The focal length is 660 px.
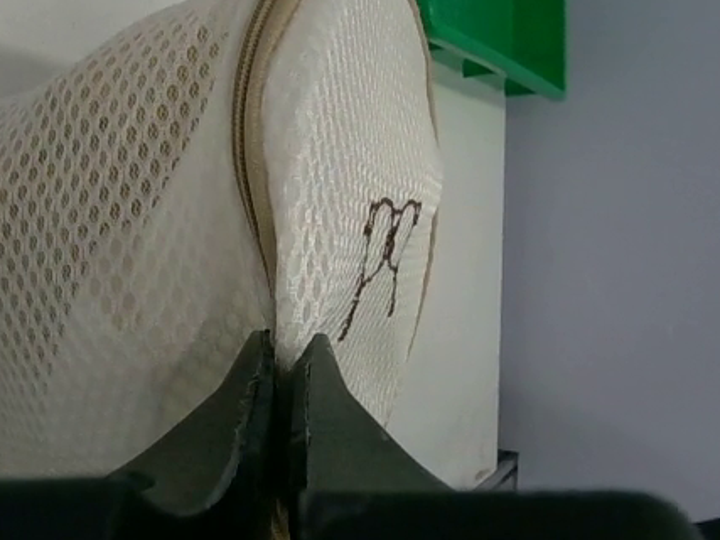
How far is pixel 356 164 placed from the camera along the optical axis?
0.466 feet

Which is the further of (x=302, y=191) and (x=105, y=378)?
(x=105, y=378)

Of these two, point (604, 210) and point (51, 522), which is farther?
point (604, 210)

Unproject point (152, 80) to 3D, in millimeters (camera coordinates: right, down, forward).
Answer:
(-43, -39, 132)

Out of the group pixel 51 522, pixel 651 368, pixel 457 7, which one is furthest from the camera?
pixel 651 368

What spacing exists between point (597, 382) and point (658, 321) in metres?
0.095

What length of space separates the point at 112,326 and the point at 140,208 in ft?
0.090

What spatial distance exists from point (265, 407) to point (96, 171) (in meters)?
0.070

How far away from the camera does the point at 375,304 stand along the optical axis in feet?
0.553

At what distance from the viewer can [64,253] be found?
145 millimetres

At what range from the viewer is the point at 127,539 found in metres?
0.036

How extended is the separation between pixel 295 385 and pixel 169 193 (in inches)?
1.88

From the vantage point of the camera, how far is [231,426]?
0.309ft

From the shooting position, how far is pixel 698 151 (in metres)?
0.698

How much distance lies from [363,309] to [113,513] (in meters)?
0.128

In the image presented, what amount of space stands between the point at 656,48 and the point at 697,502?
48.7 centimetres

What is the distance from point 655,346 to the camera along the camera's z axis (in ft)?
2.377

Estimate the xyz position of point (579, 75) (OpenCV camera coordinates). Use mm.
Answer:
(251, -224, 751)

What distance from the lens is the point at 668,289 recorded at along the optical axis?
28.19 inches

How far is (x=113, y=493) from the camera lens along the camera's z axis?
0.035 meters

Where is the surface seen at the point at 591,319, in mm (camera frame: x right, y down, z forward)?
(261, 56, 755)

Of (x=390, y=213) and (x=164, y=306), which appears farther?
(x=390, y=213)

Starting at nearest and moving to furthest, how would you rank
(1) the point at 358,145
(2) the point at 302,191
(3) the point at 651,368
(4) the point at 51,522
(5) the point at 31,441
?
(4) the point at 51,522
(2) the point at 302,191
(1) the point at 358,145
(5) the point at 31,441
(3) the point at 651,368
